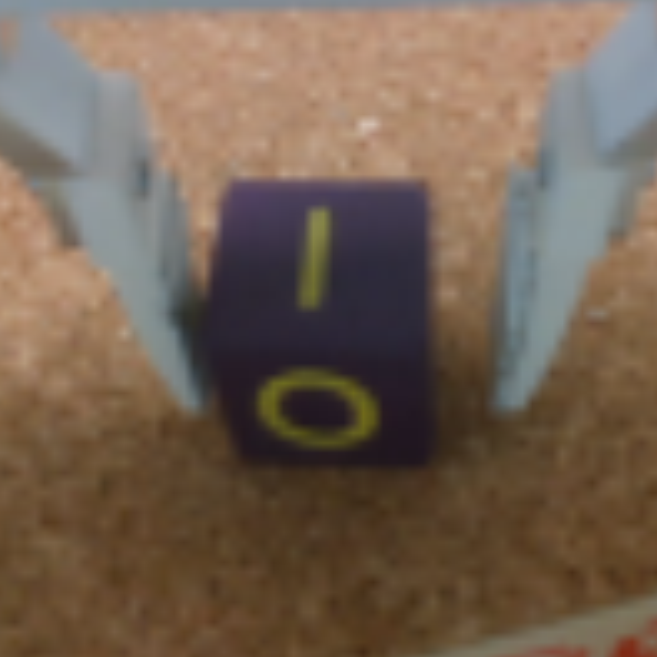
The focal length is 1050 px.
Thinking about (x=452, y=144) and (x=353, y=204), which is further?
(x=452, y=144)

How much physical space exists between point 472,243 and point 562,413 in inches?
1.68

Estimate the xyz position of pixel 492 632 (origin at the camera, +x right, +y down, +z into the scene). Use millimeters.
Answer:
(26, 47, 162)

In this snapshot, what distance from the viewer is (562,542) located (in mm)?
168

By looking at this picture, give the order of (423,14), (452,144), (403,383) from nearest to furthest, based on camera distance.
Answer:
(403,383) < (452,144) < (423,14)

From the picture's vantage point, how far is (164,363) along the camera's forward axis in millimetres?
186

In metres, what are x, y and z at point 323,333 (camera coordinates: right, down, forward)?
(-0.001, 0.001, 0.152)

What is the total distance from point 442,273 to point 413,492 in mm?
49

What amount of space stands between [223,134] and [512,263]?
0.083 metres

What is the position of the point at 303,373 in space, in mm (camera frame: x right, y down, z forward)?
(-4, 7, 156)

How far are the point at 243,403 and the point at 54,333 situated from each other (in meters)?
0.057

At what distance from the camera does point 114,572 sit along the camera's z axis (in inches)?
6.82

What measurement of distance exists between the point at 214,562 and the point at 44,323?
2.47 inches

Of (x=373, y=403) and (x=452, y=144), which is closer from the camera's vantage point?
(x=373, y=403)

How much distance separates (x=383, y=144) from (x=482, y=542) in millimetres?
96

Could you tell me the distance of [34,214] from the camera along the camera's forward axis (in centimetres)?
22.4

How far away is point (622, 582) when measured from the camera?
16.4cm

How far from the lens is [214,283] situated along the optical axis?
0.521 ft

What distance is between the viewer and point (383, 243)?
0.530ft

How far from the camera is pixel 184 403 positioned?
7.28 inches

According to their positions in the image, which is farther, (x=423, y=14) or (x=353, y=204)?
(x=423, y=14)

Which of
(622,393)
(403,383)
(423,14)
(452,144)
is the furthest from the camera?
(423,14)

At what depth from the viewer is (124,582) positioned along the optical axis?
17.2cm
